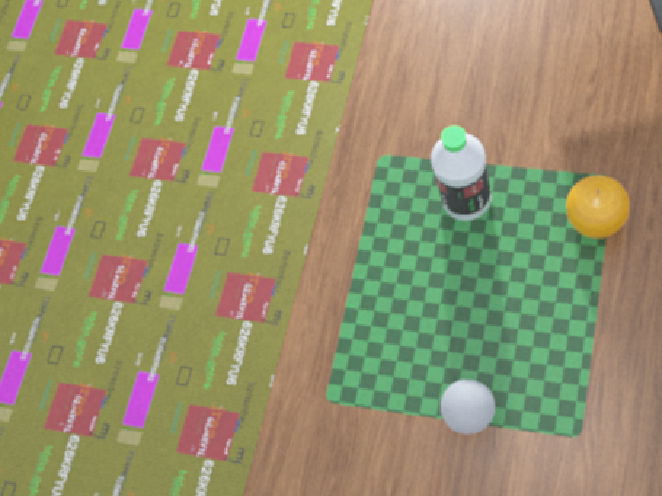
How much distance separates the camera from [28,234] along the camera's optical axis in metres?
2.437

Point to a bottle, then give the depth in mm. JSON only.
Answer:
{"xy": [461, 173], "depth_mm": 1253}

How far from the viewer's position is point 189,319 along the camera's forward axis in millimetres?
2255

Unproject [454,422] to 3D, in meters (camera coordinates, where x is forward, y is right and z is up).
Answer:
(1.198, 0.148, -0.210)

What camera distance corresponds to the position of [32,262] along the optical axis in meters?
2.404

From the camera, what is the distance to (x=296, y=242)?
227.5 cm

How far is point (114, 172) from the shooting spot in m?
2.458

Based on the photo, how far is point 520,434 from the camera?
1226 mm

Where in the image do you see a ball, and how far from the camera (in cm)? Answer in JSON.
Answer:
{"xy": [467, 406], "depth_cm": 118.8}

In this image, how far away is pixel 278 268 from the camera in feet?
7.409

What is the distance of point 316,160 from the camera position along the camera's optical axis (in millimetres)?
2350

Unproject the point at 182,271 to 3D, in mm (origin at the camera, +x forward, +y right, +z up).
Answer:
(2308, -331, -53)
